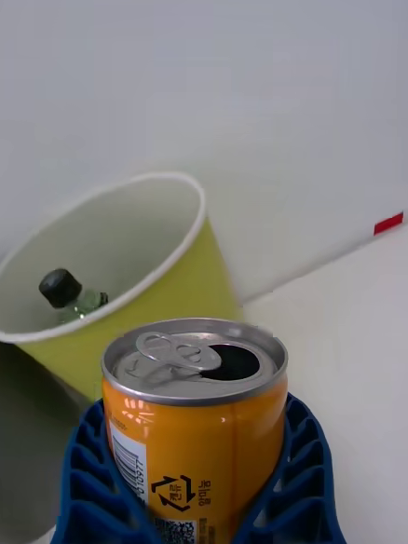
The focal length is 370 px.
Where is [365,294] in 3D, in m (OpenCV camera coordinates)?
(0.199, 0.028, 0.453)

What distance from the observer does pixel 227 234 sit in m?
0.448

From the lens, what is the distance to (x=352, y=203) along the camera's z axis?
1.568 ft

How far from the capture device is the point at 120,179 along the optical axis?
1.215 ft

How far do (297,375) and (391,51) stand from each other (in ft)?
1.165

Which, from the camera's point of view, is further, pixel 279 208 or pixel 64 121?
pixel 279 208

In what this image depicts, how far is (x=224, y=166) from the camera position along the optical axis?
1.297ft

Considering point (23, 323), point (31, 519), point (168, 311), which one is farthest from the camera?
point (31, 519)

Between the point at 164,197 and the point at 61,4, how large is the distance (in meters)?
0.171

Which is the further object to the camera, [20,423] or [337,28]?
[337,28]

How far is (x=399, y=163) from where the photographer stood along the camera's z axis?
46.4 centimetres

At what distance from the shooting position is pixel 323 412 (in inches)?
14.23

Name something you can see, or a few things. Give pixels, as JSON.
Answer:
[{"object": "can", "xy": [195, 428]}]

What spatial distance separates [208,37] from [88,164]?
157mm

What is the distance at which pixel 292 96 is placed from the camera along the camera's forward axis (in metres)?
0.376

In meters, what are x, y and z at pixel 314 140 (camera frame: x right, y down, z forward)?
(0.123, -0.147, 0.411)

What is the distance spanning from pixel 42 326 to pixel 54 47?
235 millimetres

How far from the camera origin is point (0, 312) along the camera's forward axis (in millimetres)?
297
